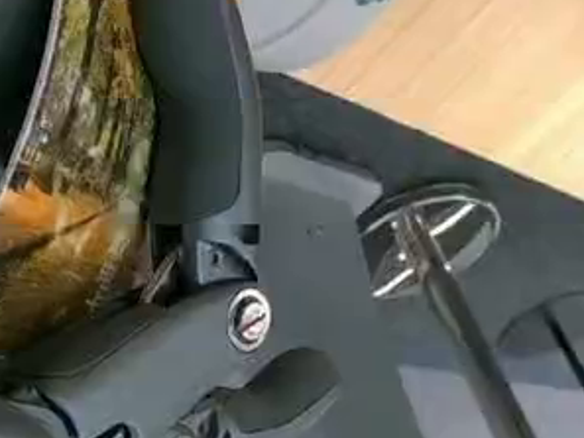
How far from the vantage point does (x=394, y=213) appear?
167.5 cm

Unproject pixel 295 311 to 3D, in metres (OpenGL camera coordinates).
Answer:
(0.001, -0.138, -1.309)

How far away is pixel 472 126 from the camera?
0.278m

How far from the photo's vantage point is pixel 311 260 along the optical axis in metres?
1.420

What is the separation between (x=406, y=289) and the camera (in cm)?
188.5

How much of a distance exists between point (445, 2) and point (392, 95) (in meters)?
0.031

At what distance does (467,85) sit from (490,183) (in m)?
1.516

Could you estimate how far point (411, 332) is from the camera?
207.2cm

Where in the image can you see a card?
[103,44]

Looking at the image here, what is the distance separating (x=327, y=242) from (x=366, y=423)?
33.4 cm

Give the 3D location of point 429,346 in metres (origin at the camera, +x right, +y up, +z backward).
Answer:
(0.321, -0.306, -2.151)

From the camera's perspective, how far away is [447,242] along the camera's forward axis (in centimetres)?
178.5

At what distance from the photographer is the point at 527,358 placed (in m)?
2.415

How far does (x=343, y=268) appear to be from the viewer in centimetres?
146.2
